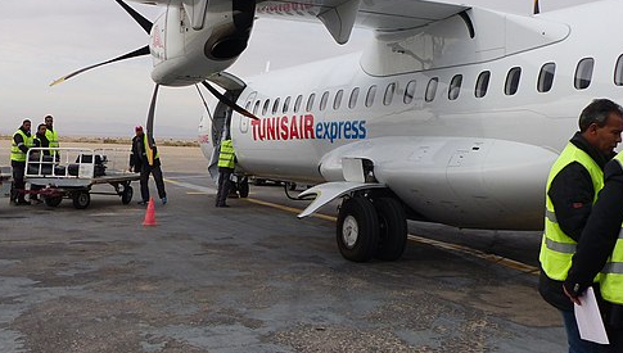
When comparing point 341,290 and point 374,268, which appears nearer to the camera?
point 341,290

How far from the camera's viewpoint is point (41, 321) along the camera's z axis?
562cm

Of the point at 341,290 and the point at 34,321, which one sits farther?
the point at 341,290

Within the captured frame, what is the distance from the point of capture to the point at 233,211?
48.6 ft

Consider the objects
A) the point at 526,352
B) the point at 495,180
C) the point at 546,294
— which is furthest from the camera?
the point at 495,180

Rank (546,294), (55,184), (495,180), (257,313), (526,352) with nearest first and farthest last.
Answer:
(546,294), (526,352), (257,313), (495,180), (55,184)

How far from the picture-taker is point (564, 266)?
302 cm

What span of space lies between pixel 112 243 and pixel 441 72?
220 inches

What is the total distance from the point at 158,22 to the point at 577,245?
7877 mm

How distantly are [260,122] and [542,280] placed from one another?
35.8ft

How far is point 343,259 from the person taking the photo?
28.8 feet

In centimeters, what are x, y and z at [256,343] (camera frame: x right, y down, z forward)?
(-44, 134, 507)

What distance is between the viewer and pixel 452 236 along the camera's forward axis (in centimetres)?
1133

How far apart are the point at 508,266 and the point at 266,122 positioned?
21.7 ft

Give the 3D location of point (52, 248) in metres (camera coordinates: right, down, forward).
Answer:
(-3.69, 1.02, 9.15)

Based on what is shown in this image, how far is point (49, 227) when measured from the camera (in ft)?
36.7

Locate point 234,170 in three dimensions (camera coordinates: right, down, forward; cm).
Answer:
(-188, -17, 1536)

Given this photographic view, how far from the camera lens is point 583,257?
268 centimetres

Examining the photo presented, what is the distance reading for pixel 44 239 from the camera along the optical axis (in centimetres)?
992

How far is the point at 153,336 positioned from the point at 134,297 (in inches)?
53.3

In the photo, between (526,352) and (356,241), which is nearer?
(526,352)

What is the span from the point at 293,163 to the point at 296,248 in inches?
123

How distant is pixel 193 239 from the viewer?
10.3m
